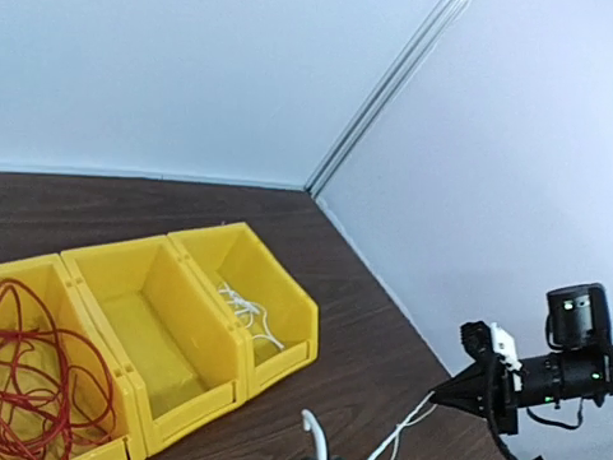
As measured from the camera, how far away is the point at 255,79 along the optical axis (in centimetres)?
64.0

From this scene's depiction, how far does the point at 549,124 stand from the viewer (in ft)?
2.015

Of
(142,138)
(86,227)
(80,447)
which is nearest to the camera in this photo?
(80,447)

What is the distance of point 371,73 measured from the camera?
771 mm

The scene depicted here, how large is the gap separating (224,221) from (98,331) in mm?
358

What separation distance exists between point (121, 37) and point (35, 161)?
20.5 centimetres

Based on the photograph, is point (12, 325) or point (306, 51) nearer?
point (12, 325)

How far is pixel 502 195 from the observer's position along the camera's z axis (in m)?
0.671

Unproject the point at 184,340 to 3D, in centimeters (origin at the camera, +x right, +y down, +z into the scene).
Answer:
(-12.5, 11.1, 41.3)

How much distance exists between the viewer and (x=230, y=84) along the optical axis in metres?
0.619

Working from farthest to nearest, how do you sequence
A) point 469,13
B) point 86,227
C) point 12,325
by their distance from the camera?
point 469,13 > point 86,227 > point 12,325

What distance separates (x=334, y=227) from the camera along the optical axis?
2.708 ft

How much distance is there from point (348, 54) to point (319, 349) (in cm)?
49.2

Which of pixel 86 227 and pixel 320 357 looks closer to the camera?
pixel 86 227

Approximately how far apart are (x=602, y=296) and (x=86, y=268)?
0.512 metres

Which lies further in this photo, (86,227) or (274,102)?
(274,102)

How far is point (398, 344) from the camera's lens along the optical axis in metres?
0.649

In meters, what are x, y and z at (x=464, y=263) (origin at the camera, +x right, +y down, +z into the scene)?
(0.277, 0.056, 0.715)

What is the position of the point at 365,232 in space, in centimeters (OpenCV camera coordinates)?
(11.8, 0.5, 85.5)

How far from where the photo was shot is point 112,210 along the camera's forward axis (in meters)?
0.518

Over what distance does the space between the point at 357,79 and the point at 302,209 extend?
0.267m

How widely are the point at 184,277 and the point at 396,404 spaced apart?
1.111 feet

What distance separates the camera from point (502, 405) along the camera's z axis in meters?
0.397
